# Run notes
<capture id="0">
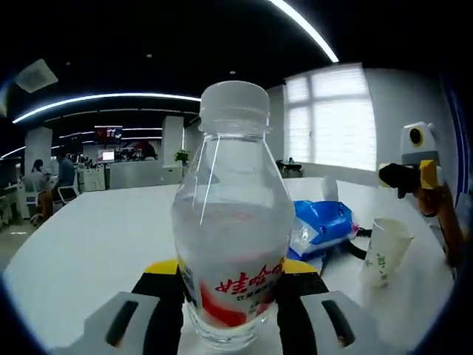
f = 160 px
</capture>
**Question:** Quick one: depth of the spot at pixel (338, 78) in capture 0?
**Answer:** Roughly 68.4 inches.

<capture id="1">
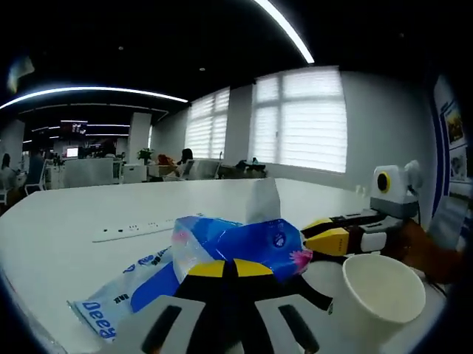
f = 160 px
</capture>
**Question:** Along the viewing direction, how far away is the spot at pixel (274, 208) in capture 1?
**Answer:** Roughly 5.7 inches.

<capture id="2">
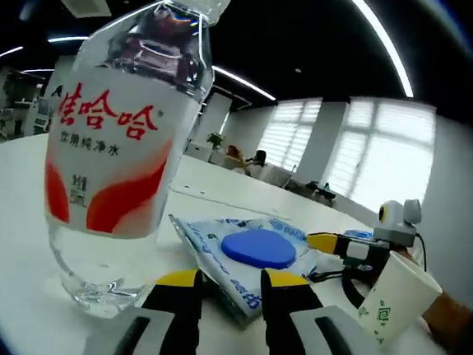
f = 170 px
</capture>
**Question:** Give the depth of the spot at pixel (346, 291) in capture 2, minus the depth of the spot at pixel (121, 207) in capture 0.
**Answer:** -10.1 inches.

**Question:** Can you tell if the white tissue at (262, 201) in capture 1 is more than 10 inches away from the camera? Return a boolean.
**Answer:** False

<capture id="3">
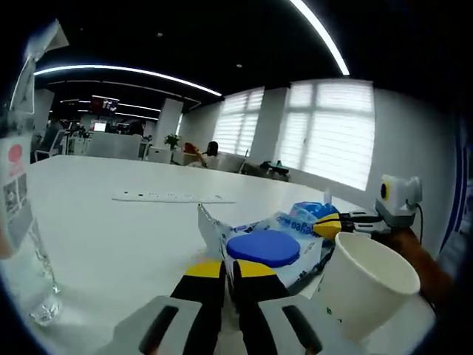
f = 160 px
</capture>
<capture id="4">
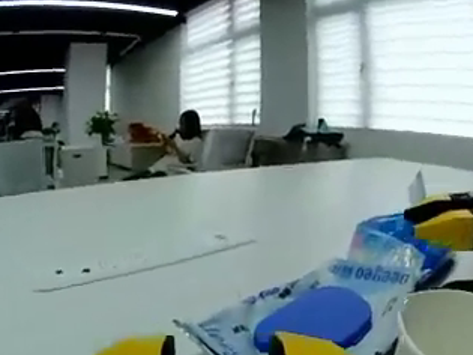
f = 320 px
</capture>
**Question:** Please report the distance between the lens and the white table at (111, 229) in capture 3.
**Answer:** Roughly 5.8 inches.

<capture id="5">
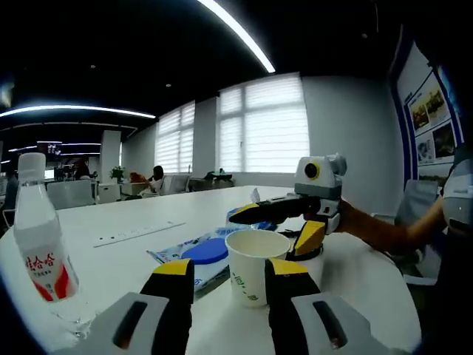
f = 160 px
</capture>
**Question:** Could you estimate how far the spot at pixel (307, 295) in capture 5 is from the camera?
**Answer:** Roughly 2.2 inches.

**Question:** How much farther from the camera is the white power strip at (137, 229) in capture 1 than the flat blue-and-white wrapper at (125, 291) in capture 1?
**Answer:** Roughly 5.7 inches.

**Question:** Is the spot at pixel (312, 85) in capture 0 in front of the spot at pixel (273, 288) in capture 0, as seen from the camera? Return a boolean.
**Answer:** False

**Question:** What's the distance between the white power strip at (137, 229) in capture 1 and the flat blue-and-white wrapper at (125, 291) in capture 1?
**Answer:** Roughly 6.5 inches.

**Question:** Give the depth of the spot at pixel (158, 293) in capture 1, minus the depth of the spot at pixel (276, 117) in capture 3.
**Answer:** -109.2 inches.

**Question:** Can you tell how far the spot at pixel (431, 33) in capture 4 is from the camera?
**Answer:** Roughly 76.7 inches.

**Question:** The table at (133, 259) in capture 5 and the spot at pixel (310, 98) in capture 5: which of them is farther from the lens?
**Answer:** The spot at pixel (310, 98) in capture 5.

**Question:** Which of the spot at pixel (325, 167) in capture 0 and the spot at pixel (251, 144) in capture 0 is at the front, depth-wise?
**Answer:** The spot at pixel (251, 144) in capture 0.

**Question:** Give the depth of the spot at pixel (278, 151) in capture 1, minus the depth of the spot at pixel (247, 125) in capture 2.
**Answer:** -114.0 inches.

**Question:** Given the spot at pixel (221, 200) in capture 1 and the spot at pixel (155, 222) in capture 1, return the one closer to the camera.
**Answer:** The spot at pixel (155, 222) in capture 1.

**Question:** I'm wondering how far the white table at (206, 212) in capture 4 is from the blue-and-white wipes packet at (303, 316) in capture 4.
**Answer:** Roughly 16.5 inches.

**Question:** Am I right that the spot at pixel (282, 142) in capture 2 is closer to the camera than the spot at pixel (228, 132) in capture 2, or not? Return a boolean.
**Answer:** True

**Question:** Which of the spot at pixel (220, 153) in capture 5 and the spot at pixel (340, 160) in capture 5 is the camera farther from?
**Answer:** The spot at pixel (220, 153) in capture 5.

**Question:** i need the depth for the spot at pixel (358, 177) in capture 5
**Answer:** Roughly 67.1 inches.

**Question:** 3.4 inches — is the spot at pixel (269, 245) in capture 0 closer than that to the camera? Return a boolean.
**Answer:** True

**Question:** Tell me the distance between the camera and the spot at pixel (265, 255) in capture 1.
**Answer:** Roughly 4.9 inches.

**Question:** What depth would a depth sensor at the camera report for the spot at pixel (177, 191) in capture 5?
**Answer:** Roughly 110.8 inches.

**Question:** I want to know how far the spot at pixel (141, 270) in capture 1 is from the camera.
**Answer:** Roughly 6.0 inches.

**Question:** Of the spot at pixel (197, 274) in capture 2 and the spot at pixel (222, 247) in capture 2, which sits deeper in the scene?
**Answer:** The spot at pixel (222, 247) in capture 2.

